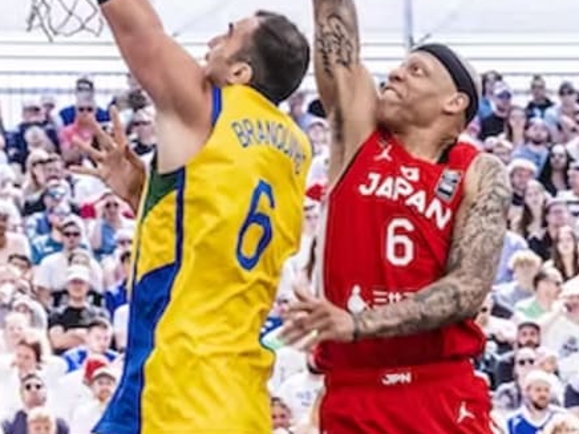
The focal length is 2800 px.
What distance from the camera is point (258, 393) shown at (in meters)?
8.15

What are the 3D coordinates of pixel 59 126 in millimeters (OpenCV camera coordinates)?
(-2153, -844, 26110)

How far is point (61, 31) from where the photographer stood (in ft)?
51.1

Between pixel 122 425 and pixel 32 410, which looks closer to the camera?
pixel 122 425

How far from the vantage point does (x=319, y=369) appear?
849 centimetres

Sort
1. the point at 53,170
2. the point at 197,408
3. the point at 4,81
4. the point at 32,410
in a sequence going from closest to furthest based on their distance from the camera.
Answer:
the point at 197,408 → the point at 32,410 → the point at 53,170 → the point at 4,81

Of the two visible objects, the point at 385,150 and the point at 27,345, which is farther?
the point at 27,345

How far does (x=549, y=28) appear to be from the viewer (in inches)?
1234

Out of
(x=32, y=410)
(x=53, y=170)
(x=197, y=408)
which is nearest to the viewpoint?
(x=197, y=408)

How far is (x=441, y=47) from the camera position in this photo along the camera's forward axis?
8.70 metres

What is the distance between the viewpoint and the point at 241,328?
808cm

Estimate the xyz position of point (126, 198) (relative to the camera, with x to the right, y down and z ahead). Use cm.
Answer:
(-51, -6, 881)

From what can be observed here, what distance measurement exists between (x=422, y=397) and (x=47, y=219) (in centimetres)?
1459

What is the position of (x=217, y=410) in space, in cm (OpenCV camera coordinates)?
(-21, 55, 799)

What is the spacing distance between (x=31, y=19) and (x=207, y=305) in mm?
8145

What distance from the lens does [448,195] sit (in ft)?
27.7

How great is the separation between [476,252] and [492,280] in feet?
0.41

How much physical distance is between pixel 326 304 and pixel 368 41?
76.3 feet

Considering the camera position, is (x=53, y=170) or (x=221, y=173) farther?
(x=53, y=170)

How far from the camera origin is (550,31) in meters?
31.4

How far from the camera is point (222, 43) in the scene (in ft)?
27.2

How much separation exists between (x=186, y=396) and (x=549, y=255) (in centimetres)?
1413

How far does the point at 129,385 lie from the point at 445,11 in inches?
921
